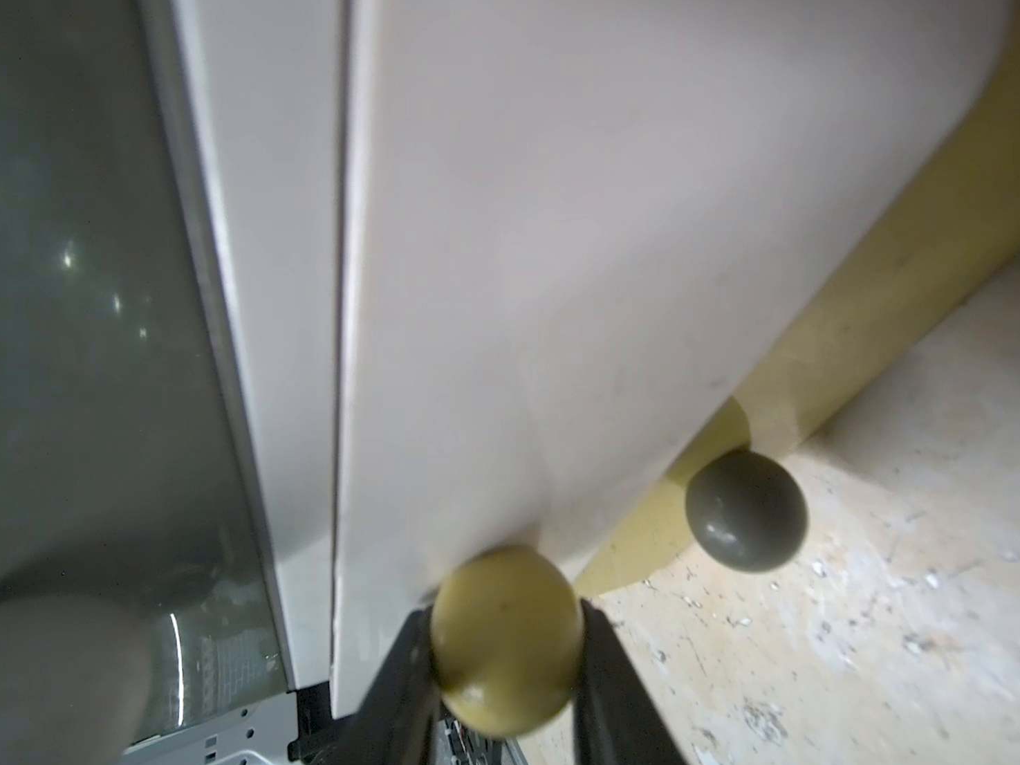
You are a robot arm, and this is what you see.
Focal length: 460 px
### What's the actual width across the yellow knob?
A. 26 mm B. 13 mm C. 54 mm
A

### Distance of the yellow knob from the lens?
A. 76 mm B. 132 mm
A

